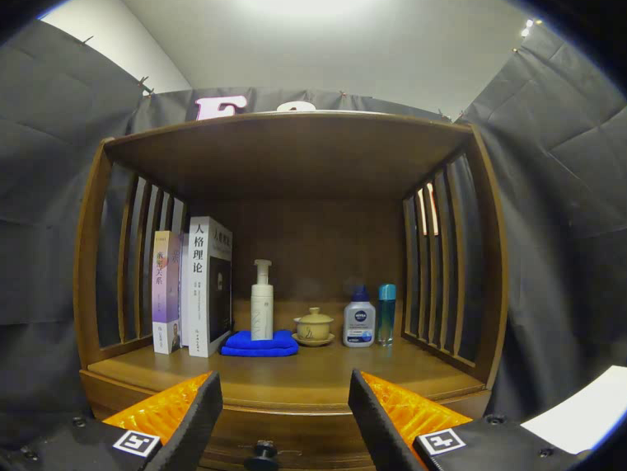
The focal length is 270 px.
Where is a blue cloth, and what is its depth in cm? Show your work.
Location: (281, 346)
Edge pixels: (225, 343), (296, 343)
Span in the image = 296 − 225 = 71 px
Actual span ≈ 12.2 cm
Distance from the camera = focal length × actual span / span in the image = 270 × 12.2 / 71 = 46.4 cm
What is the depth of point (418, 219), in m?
0.499
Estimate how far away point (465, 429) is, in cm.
6.2
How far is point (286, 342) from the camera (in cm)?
44.8
